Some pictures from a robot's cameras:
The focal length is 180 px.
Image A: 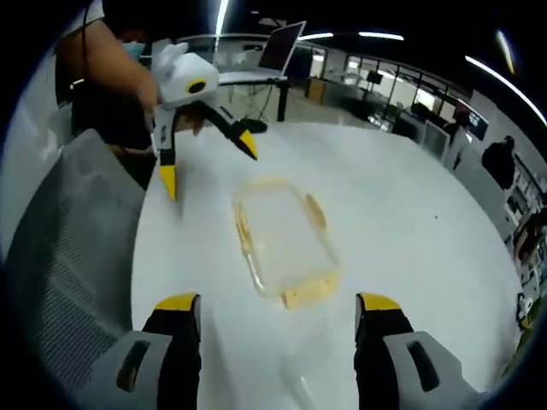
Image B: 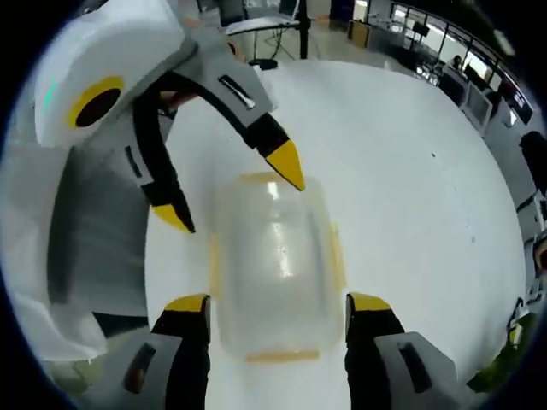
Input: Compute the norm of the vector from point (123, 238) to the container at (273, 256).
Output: approx. 25.3 cm
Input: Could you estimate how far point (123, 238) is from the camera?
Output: approx. 22.1 cm
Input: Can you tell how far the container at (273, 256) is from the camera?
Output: approx. 22.0 cm
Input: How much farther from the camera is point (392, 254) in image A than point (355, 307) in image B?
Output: 15.2 cm
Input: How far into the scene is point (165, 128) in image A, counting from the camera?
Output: approx. 19.3 cm
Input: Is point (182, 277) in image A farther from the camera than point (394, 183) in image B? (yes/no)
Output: no
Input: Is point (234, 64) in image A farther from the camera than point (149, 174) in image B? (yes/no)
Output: yes
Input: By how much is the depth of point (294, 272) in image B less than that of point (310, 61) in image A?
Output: 371.8 cm
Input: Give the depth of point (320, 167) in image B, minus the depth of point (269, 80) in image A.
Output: -21.9 cm
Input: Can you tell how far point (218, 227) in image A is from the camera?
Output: approx. 23.6 cm
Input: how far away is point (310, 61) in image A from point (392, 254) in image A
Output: approx. 579.7 cm
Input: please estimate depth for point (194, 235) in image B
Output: approx. 23.7 cm
